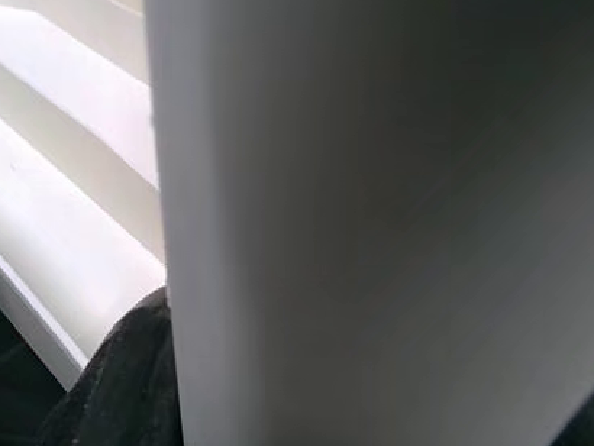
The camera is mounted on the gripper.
Query: Range to the leg near (410, 212)? Measure in inches. Digits only.
Result: 2.0
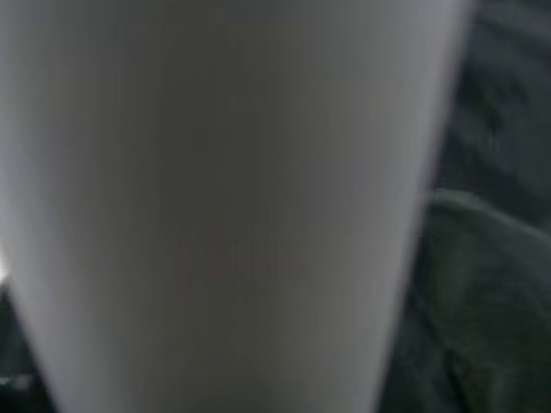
Query: Range to pixel (19, 109)? Measure in inches. Digits only.
Result: 2.0
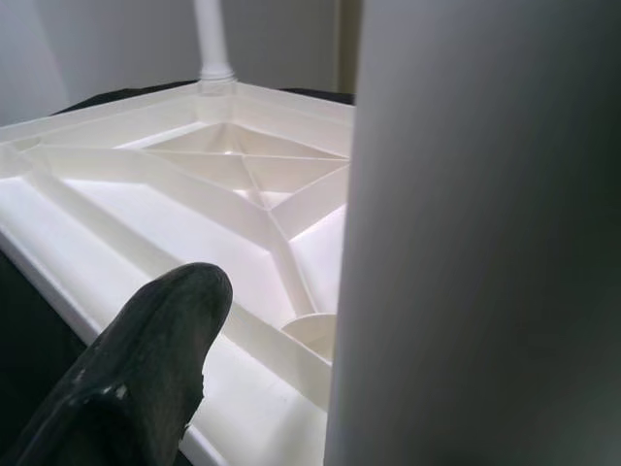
Query: Range to the leg near (475, 233)? Measure in inches. Digits only.
Result: 2.5
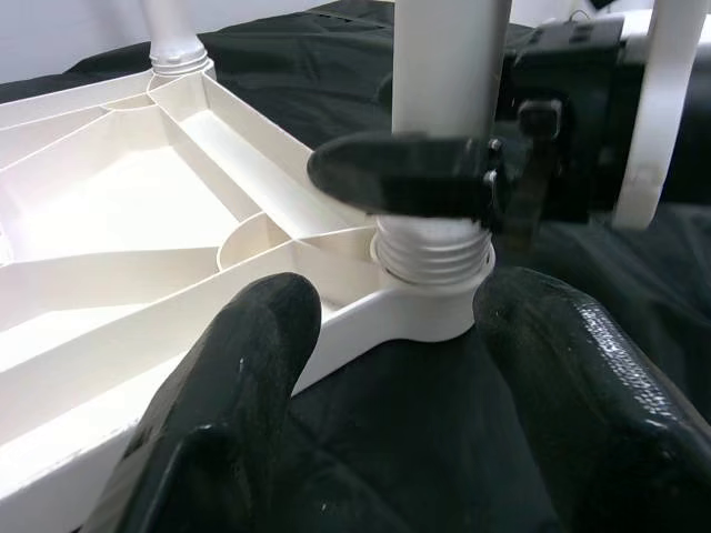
Query: Range to pixel (584, 481)? Measure in inches. Digits only.
Result: 2.4
